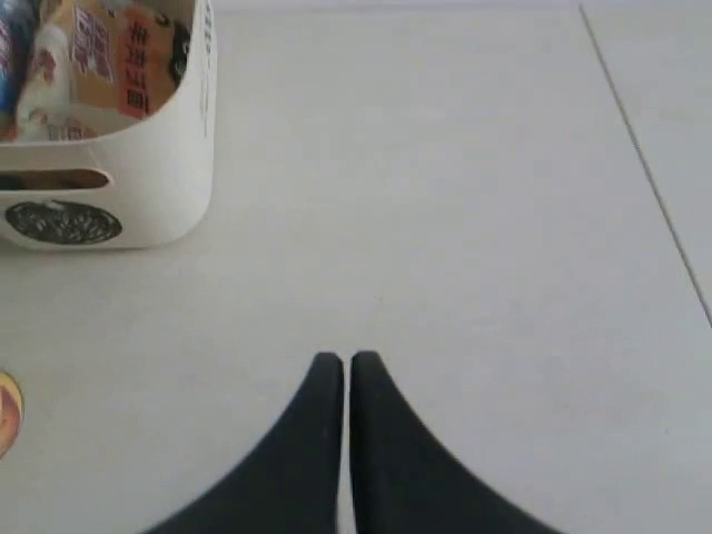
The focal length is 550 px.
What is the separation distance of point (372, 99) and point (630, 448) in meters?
0.334

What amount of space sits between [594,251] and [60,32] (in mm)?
407

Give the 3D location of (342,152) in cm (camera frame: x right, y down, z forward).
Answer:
(-1.0, -7.6, 45.8)

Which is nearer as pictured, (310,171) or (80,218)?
(80,218)

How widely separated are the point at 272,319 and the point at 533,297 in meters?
0.195

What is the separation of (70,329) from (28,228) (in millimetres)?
73

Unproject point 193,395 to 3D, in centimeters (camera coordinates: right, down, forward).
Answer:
(-10.7, 10.0, 36.4)

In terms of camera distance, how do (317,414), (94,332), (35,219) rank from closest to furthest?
(317,414) < (35,219) < (94,332)

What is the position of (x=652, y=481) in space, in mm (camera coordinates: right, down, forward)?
(193, 154, 359)

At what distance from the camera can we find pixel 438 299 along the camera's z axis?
1.332 feet

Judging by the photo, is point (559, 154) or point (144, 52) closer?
point (144, 52)

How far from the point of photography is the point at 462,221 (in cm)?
43.7

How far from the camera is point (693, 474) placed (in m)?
0.363

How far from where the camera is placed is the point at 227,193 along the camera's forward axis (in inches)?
17.10

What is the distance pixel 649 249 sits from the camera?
1.434ft

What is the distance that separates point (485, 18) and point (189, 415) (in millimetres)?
443

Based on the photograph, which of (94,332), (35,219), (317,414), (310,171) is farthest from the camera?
(310,171)

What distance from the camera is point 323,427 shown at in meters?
0.085

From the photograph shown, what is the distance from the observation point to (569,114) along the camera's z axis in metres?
0.492

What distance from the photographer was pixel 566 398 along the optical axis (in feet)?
1.245

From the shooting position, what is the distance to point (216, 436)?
1.160ft

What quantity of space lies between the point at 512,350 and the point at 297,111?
263 mm
